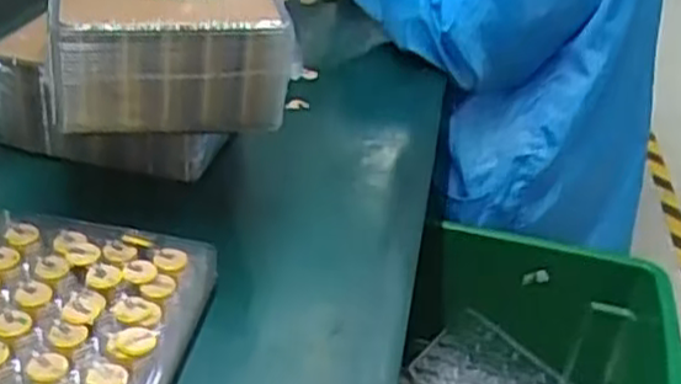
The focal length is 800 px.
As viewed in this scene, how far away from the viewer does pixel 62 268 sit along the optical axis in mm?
440

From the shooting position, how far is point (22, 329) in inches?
15.55

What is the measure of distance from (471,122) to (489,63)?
0.233ft

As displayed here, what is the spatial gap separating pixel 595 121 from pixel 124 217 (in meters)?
0.600

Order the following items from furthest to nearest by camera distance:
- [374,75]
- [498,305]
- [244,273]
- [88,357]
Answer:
[498,305] > [374,75] > [244,273] > [88,357]

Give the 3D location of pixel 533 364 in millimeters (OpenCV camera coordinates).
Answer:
(190, 172, 817)

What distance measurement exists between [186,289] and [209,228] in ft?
0.358

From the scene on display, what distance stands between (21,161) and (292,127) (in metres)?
0.221

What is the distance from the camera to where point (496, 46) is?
0.840 metres

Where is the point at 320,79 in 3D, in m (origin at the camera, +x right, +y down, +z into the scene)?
(-0.019, -0.105, 0.764)

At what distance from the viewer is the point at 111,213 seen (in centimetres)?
56.3

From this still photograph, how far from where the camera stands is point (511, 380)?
31.06 inches

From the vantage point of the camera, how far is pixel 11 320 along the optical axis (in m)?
0.398

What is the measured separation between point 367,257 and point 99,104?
0.665 ft

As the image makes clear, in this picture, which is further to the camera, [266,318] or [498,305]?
[498,305]

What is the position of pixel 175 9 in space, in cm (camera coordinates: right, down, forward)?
(-10.1, -11.2, 49.0)

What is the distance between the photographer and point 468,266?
847 millimetres

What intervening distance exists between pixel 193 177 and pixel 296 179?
0.246ft

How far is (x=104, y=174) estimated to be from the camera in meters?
0.564

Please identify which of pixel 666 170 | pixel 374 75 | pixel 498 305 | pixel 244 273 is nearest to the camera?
pixel 244 273

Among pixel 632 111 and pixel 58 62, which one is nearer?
pixel 58 62

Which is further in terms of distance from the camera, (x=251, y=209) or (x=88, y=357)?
(x=251, y=209)

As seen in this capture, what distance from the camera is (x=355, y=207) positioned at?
1.923 ft
